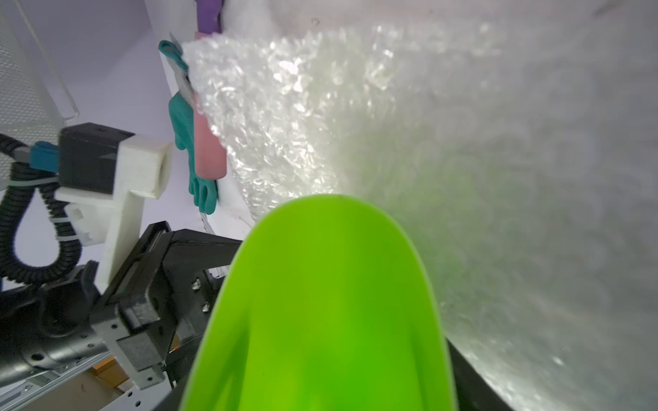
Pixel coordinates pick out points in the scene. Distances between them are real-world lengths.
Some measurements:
**Question:** How distant is the spot at [56, 15] from the spot at [440, 277]? No need to be exact.
**Answer:** 50 cm

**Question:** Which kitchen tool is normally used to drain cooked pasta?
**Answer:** A colander

**Question:** Find the depth of the spot at [72, 360]. No need to be exact.
**Answer:** 16 cm

**Question:** So is the wrap at [305, 103] further from the camera than 7 cm, would you say?
**Answer:** yes

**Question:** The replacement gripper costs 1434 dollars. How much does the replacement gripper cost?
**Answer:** 1434 dollars

**Question:** Quick check: how far is the spot at [570, 337] from the wrap at [305, 103]? No need to be exact.
**Answer:** 11 cm

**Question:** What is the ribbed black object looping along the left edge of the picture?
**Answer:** It is a black corrugated cable or hose.

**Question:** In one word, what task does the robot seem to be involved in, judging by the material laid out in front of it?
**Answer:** Packing

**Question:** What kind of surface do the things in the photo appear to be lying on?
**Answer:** A white tabletop

